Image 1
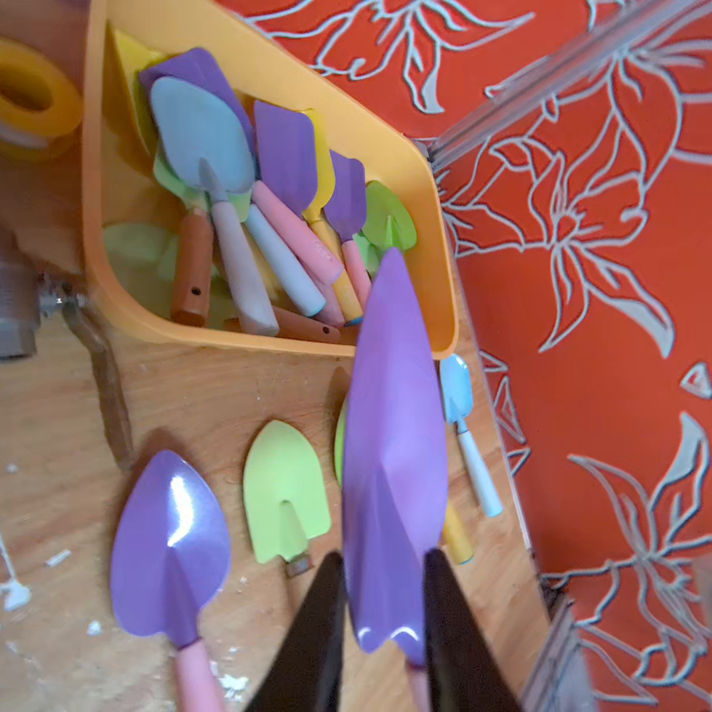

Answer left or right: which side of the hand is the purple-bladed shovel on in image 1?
Left.
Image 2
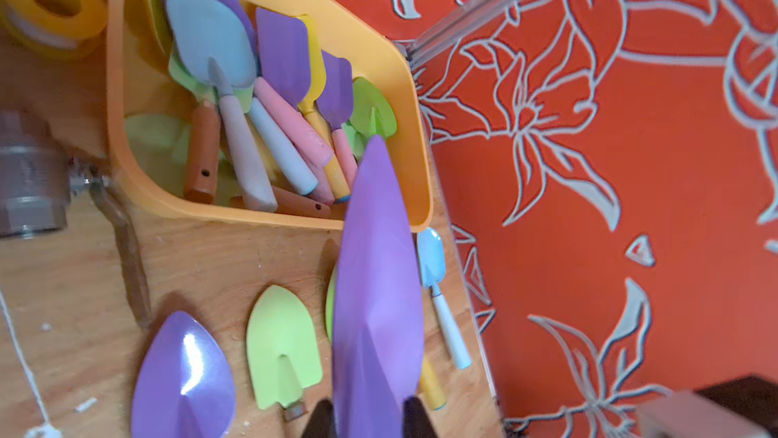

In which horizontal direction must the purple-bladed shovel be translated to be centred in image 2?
Right.
